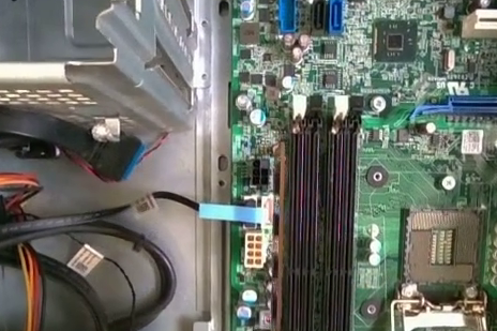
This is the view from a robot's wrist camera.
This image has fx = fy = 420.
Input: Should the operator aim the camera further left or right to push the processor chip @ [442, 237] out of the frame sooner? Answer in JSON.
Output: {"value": "left"}
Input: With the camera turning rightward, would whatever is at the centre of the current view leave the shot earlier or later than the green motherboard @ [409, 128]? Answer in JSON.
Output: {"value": "earlier"}
